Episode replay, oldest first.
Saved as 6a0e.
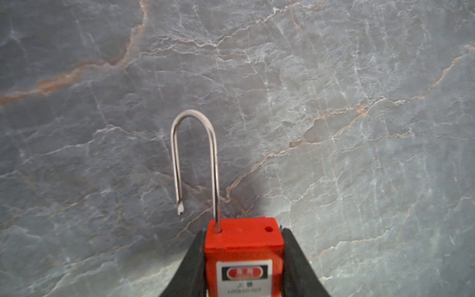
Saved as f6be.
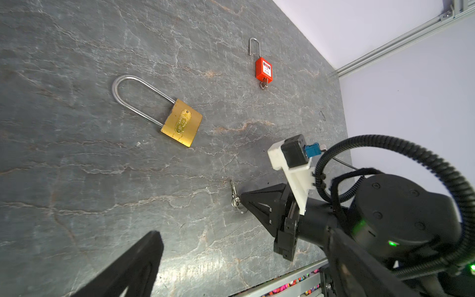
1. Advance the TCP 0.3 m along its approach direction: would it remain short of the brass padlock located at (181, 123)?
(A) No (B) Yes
(A)
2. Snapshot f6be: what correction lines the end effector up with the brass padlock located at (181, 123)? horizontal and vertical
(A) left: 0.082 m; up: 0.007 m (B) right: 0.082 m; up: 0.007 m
(A)
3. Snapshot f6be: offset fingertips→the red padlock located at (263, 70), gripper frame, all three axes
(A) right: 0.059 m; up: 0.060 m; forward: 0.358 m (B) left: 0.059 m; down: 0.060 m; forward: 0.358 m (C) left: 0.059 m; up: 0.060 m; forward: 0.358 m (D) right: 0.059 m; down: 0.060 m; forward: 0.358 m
(A)
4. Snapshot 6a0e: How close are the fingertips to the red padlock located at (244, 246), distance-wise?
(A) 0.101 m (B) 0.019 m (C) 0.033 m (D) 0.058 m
(B)
